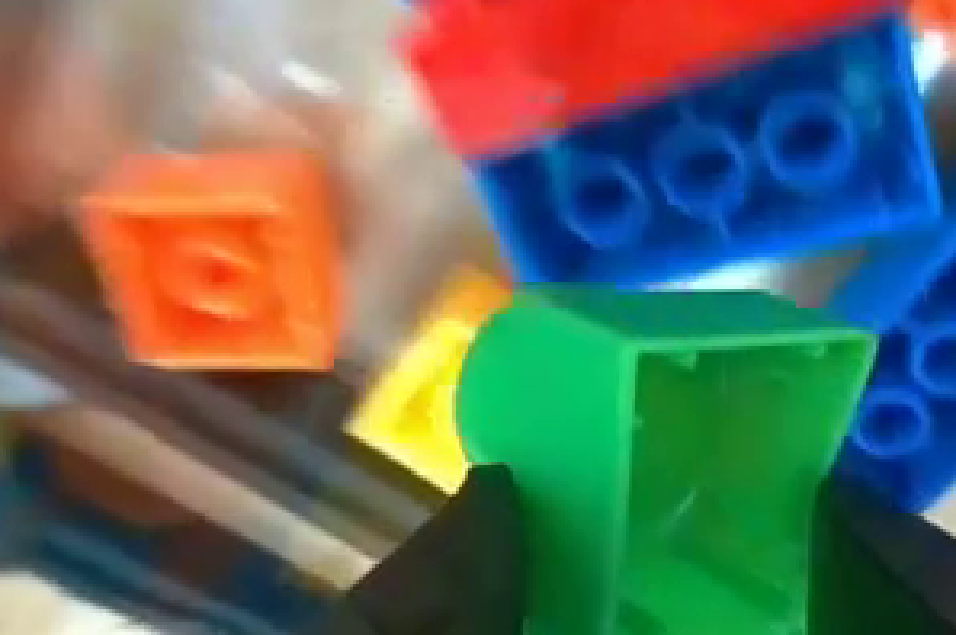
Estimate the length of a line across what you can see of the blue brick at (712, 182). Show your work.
Physical span ≈ 6.4 cm
Opposite edges: (507, 251), (921, 113)
Span in pixels = √((921 - 507)² + (251 - 113)²) = 436 px
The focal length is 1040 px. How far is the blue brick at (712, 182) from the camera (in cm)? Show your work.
Depth = focal length × physical span / span in pixels = 1040 × 6.4 / 436 = 15.3 cm
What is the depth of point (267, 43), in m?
0.178
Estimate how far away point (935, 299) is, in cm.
16.5
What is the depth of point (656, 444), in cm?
10.6
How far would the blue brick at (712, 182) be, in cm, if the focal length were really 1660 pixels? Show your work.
Depth = focal length × physical span / span in pixels = 1660 × 6.4 / 436 = 24.4 cm
